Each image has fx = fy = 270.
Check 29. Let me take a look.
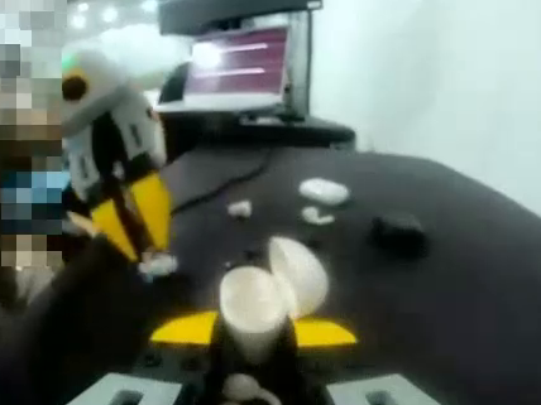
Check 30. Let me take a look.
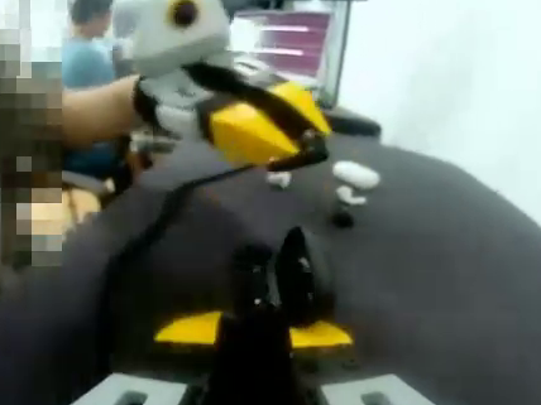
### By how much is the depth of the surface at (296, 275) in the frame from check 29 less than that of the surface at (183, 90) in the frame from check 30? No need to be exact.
5 centimeters

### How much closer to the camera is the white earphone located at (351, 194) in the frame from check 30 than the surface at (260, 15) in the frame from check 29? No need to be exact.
34 centimeters

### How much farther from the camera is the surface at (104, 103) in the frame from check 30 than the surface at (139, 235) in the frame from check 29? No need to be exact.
7 centimeters

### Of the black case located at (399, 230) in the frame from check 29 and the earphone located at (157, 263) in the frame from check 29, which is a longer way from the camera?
the black case

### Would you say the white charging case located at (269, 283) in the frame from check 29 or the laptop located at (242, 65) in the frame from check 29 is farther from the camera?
the laptop

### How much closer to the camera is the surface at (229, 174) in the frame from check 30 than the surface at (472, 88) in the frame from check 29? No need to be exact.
19 centimeters

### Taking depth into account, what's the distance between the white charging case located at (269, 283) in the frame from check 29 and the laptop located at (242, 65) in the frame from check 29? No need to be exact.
79 centimeters

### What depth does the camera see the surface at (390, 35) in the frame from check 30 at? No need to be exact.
112 centimeters

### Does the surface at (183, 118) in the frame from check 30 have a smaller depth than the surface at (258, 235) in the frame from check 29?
yep

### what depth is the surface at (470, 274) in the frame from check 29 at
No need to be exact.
19 centimeters

